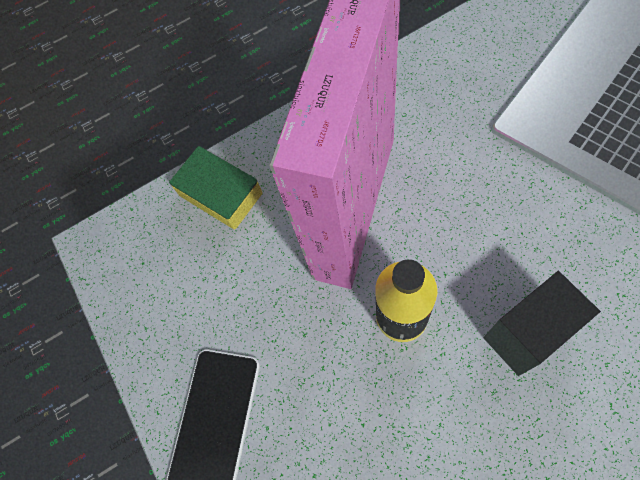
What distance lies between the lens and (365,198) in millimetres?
605

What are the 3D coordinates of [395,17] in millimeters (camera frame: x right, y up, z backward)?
(72, 211, -514)

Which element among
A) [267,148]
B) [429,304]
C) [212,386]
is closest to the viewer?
[429,304]

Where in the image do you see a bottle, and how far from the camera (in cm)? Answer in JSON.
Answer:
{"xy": [404, 300], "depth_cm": 52.1}

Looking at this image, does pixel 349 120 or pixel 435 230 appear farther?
pixel 435 230

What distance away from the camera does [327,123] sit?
0.420 metres

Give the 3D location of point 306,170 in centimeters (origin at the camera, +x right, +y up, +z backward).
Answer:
(-1.0, 5.2, -40.7)

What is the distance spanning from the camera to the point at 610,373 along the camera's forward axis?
1.999ft

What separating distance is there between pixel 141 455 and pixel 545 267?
1.007 meters

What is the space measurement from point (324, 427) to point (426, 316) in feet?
0.601

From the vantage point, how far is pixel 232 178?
706 millimetres

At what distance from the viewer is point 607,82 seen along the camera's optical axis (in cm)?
73.2

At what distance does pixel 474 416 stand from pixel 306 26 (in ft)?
4.465

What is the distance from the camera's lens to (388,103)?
60.7 cm

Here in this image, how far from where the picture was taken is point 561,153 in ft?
2.300

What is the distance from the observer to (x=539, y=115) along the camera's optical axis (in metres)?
0.725

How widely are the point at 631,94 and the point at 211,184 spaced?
1.866 ft
